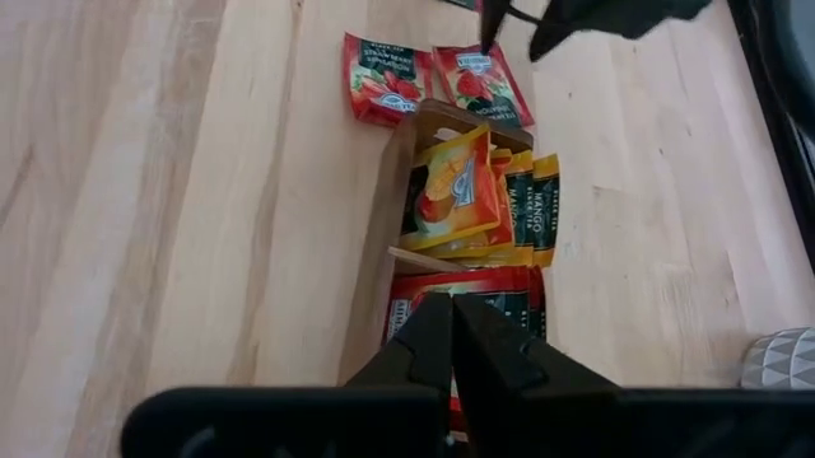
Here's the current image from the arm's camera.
How much is the width of the red strawberry tea packet located at (386, 69) (mm)? Use a full sentence.

A grasp on the red strawberry tea packet located at (386, 69) requires a jaw opening of about 62mm.

How far does the red strawberry tea packet located at (386, 69) lie from the point of view of this shot (mm)? Use a full sentence.

Along the camera's viewing axis, the red strawberry tea packet located at (386, 69) is 287mm out.

